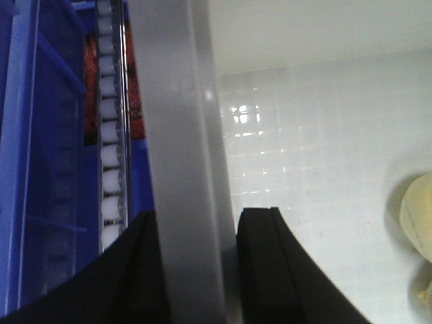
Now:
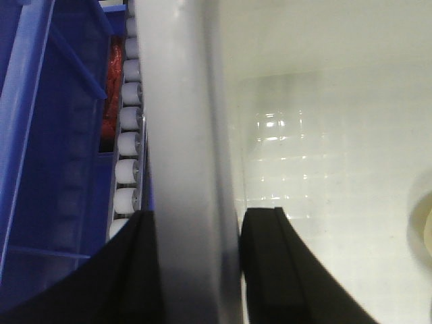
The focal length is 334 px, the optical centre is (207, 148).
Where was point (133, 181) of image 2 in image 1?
[118, 163]
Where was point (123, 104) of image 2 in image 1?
[102, 97]
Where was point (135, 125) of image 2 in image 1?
[114, 115]
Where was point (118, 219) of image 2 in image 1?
[107, 197]
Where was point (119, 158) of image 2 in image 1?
[102, 144]
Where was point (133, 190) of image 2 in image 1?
[118, 172]
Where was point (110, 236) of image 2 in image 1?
[102, 211]
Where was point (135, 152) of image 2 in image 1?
[117, 139]
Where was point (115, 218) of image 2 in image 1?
[104, 196]
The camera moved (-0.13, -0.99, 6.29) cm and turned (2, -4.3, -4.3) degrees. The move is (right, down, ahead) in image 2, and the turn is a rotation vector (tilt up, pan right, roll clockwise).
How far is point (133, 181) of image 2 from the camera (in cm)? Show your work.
Same point in image 1: (118, 163)
Lens distortion: small
With the camera's turn undone = (118, 163) rotated by (-2, 4.3, 4.3) degrees = (143, 169)
Parallax in y = 169 - 181 = -12 px
Pixels from centre = 169 - 148 = 21 px
Depth = (focal length * move down - pixels from centre * move ahead) / parallax = (334 * (-0.99) - 21 * 6.29) / (-12) = (-330.66 - 132.09) / (-12) = -462.75 / (-12) = 38.6 cm
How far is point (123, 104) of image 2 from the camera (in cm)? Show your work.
Same point in image 1: (102, 97)
Lens distortion: small
With the camera's turn undone = (102, 97) rotated by (-2, 4.3, 4.3) degrees = (133, 103)
Parallax in x = 133 - 123 = 10 px
Pixels from centre = 133 - 207 = -74 px
Depth = (focal length * move right - pixels from centre * move ahead) / parallax = (334 * (-0.13) - (-74) * 6.29) / 10 = (-43.42 - (-465.46)) / 10 = 422.04 / 10 = 42.2 cm
